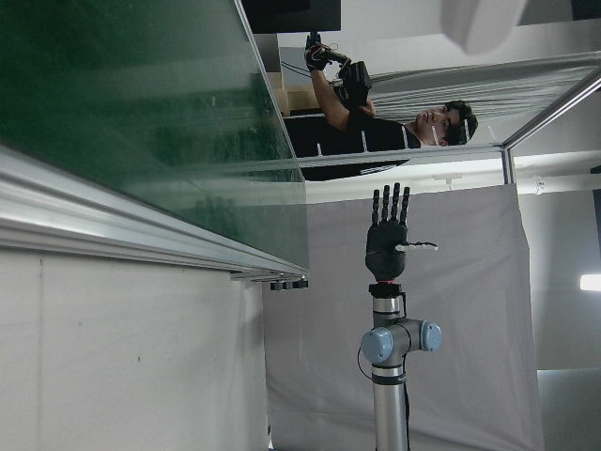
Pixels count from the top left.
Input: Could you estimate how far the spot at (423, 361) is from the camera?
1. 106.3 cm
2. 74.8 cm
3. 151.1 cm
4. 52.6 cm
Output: 3
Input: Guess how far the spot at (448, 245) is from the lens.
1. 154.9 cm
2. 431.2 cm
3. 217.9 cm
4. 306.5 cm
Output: 1
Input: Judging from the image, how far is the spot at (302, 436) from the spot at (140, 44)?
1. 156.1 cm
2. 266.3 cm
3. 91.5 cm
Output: 1
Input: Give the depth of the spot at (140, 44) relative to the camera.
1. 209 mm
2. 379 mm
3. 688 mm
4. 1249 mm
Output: 1
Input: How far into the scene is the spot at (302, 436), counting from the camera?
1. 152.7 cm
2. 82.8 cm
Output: 1
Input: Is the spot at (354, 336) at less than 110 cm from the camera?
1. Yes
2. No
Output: 2
